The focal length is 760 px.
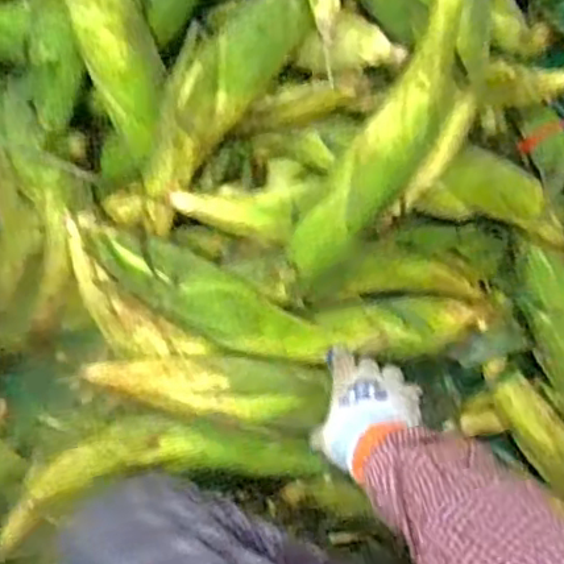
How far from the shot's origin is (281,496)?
82.9 cm

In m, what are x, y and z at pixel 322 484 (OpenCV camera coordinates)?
(0.040, 0.216, 0.812)

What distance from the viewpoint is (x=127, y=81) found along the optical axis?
2.626 ft

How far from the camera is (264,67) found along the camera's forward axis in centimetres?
82.5

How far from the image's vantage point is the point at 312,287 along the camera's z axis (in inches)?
32.00

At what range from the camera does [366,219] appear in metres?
0.796

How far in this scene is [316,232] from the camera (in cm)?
79.0

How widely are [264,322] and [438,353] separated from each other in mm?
226

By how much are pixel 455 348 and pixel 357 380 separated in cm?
21.1

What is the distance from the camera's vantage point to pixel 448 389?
2.896ft

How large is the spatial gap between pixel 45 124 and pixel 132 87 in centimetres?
11.2

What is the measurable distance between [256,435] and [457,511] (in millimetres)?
331

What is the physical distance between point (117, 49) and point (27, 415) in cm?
41.3

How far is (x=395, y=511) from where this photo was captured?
1.888ft

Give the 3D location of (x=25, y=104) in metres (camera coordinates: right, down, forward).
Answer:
(-0.285, -0.194, 0.823)

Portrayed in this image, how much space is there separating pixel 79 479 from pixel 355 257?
1.223 ft

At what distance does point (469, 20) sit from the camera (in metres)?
0.766

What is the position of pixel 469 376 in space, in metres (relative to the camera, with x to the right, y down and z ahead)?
(0.207, 0.107, 0.872)
